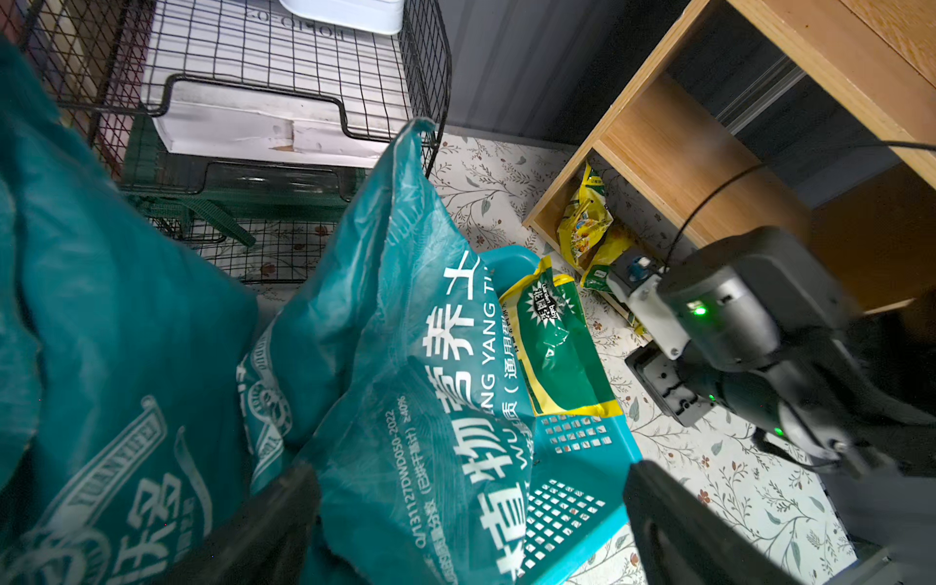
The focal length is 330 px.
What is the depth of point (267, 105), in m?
0.22
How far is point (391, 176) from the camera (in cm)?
12.5
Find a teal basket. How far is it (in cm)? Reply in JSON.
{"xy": [586, 452], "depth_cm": 34.6}
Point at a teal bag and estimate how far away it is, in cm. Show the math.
Location: (378, 379)
Edge pixels: (240, 382), (511, 344)
Span in pixels = sqrt((511 - 240)^2 + (382 - 344)^2) = 274 px
True span ≈ 13.9 cm
Depth = focal length * true span / span in pixels = 330 * 13.9 / 274 = 16.7 cm
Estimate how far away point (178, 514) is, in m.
0.10
